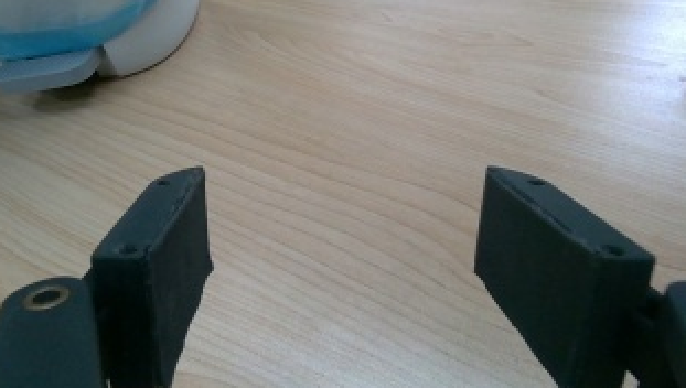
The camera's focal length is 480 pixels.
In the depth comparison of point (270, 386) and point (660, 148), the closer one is point (270, 386).
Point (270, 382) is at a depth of 17.4 centimetres.
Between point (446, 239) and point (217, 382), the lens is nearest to point (217, 382).
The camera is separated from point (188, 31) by 36.4 centimetres.
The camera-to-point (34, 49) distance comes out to 29.7 centimetres.
